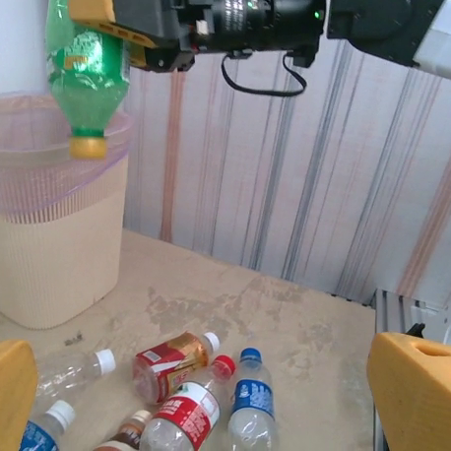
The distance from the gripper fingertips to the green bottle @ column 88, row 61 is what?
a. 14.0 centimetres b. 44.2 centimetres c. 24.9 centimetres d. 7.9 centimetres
c
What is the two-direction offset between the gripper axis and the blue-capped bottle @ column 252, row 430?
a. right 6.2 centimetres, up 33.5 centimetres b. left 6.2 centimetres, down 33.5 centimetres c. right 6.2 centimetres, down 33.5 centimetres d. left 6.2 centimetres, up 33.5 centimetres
c
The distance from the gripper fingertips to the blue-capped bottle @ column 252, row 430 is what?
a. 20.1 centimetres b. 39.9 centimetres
b
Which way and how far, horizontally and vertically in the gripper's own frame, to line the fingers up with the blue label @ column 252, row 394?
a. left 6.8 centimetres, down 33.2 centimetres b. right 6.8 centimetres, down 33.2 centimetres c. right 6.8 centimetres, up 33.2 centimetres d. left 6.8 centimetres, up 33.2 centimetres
b
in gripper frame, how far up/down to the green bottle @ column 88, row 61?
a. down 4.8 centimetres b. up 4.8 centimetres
b
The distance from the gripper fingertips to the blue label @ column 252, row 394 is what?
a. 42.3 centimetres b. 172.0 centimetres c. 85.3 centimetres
a
